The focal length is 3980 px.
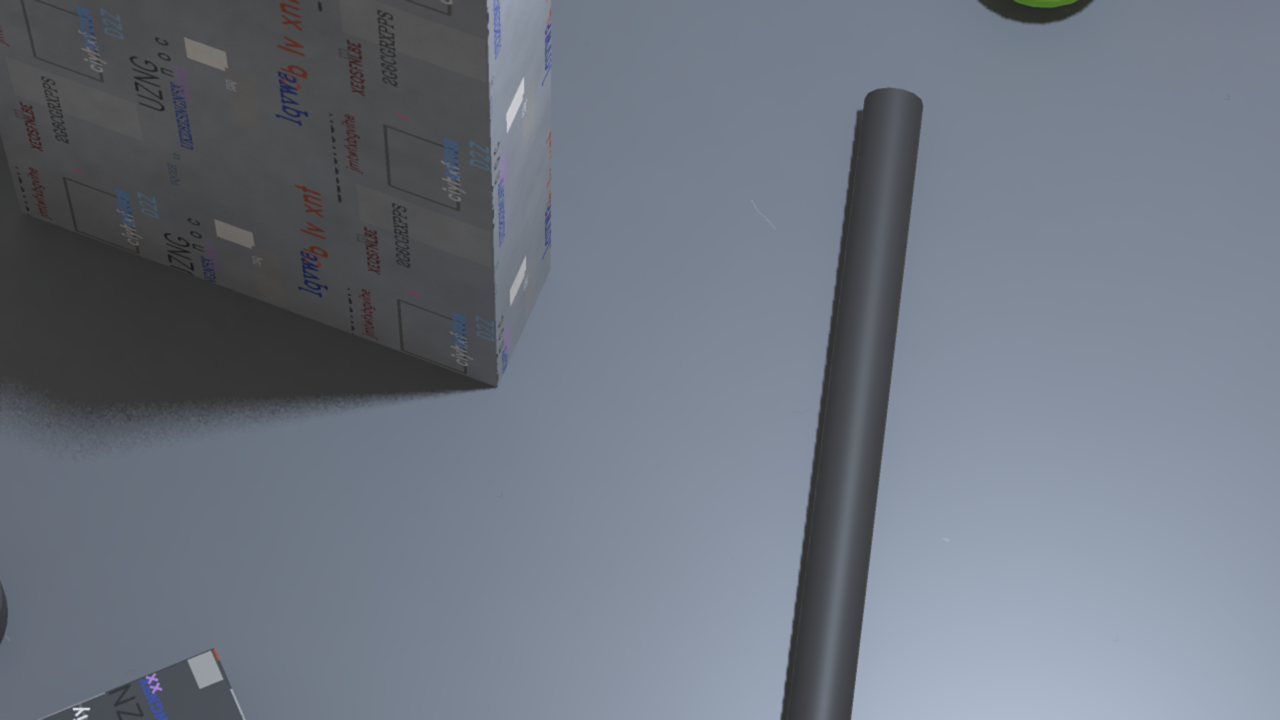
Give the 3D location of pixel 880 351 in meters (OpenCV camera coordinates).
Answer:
(0.097, -0.003, 1.613)

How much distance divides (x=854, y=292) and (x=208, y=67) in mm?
302

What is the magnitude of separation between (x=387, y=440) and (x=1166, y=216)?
1.116 feet

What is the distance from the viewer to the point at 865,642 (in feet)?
5.20

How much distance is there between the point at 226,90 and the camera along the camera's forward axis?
1480mm

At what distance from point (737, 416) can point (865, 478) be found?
0.07 metres

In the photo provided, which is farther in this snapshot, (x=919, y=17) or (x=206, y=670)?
(x=919, y=17)

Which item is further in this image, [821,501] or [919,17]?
[919,17]

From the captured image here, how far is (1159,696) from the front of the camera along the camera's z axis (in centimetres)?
157.8

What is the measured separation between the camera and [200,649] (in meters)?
1.58

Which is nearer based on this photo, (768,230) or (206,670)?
(206,670)

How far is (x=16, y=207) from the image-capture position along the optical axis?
65.30 inches

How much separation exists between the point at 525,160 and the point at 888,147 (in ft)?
0.66

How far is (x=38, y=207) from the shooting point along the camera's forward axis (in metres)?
1.65

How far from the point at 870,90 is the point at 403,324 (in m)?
0.23

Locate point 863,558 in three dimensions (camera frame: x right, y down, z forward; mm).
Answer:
(89, 79, 1578)

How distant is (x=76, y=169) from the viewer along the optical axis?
5.238ft

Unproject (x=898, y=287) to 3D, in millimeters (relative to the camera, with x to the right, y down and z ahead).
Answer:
(106, -30, 1630)

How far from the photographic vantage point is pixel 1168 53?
1.70 m

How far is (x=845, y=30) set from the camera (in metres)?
1.70

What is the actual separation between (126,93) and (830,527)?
0.33 metres
